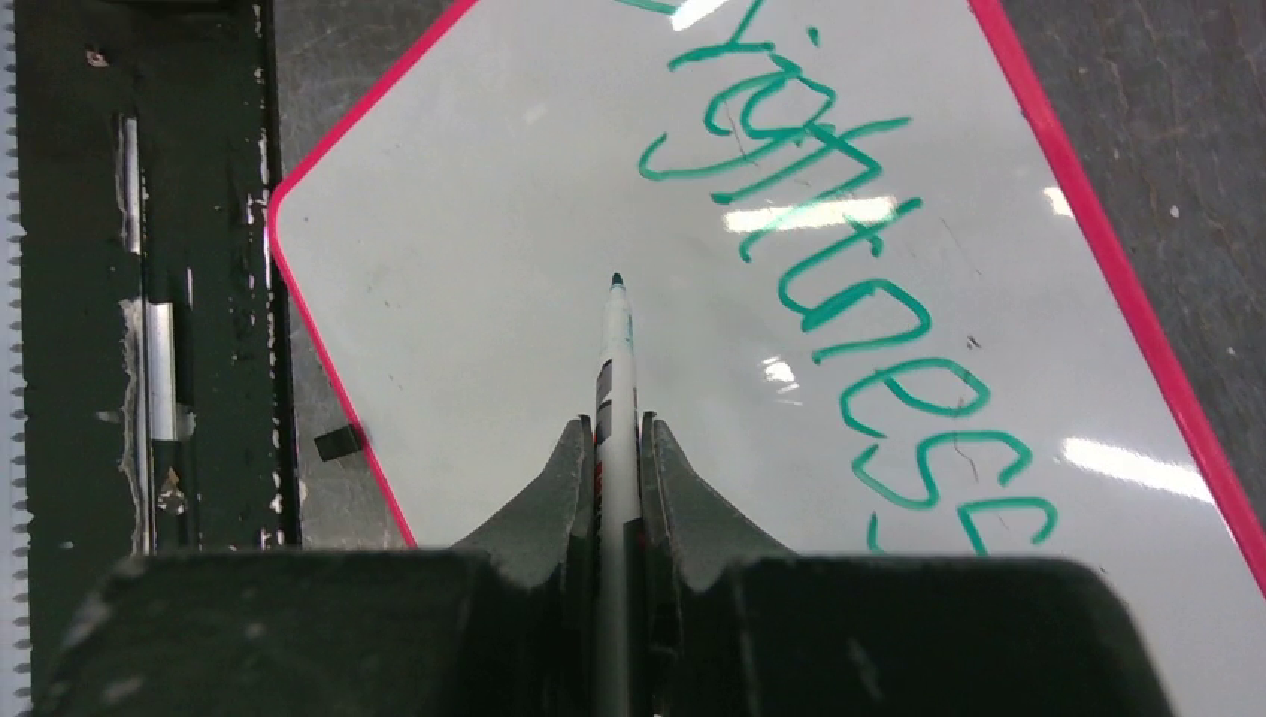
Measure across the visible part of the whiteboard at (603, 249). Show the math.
Real size ≈ 33.9 cm
Opposite edges: (288, 180), (1182, 377)
Apparent size = √((1182 − 288)² + (377 − 180)²) = 915 px
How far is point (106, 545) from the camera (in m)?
0.312
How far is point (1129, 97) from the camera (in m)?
0.425
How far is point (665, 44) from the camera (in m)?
0.206
